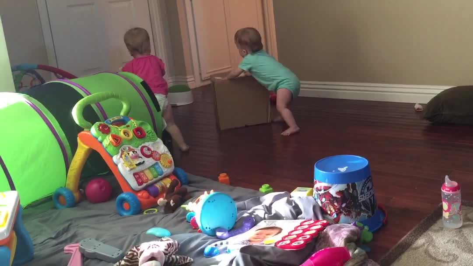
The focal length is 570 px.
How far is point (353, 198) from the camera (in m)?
1.92
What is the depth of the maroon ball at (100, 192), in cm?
245.3
